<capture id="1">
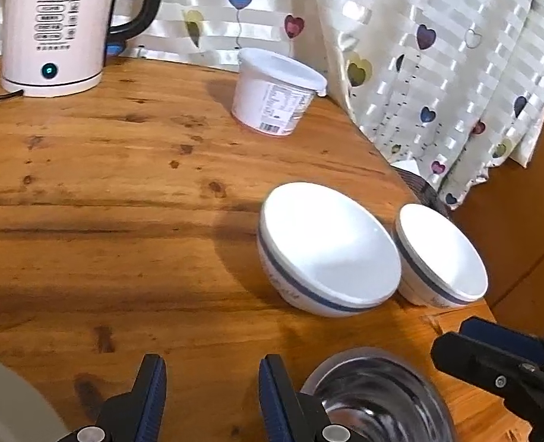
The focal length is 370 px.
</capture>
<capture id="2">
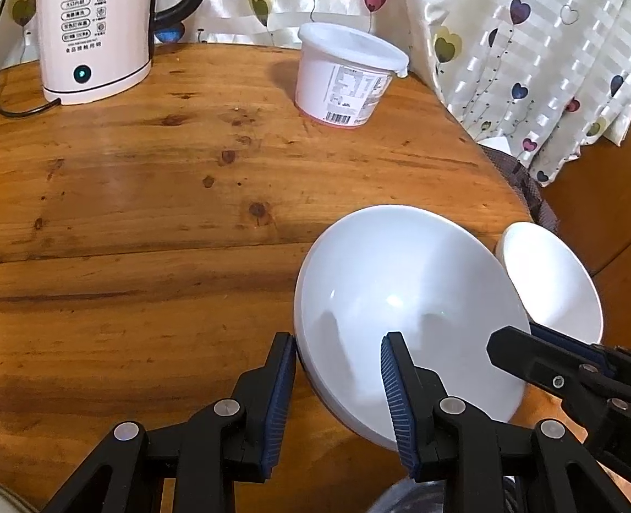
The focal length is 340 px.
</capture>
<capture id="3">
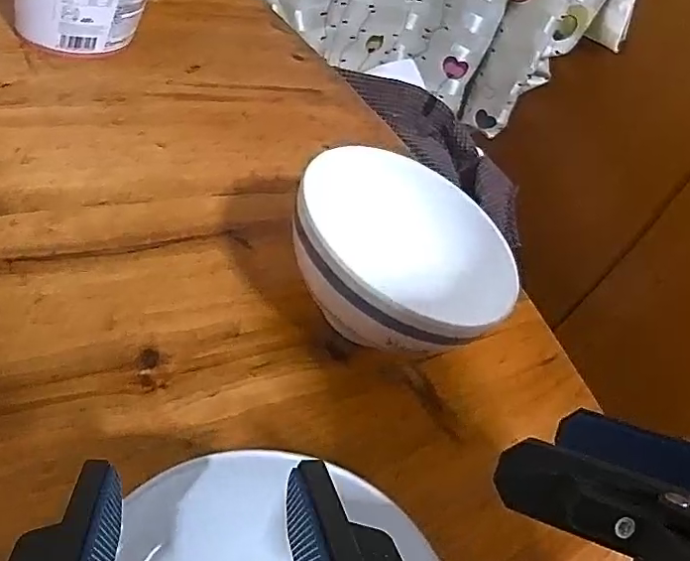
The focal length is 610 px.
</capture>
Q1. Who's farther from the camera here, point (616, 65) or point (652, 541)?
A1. point (616, 65)

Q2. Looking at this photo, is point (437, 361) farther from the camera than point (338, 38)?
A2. Nope.

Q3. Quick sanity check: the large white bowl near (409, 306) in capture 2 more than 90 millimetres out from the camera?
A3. Yep.

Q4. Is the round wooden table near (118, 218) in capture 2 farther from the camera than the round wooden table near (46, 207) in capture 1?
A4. Nope.

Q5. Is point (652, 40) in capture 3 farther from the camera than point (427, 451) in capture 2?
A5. Yep.

